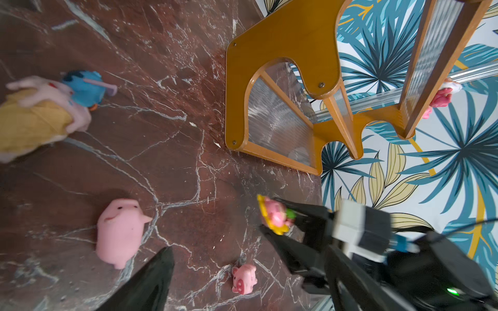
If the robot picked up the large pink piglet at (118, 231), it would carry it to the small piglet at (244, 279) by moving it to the right in the frame.
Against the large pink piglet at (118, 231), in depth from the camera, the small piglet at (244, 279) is farther.
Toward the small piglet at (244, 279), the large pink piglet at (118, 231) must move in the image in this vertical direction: down.
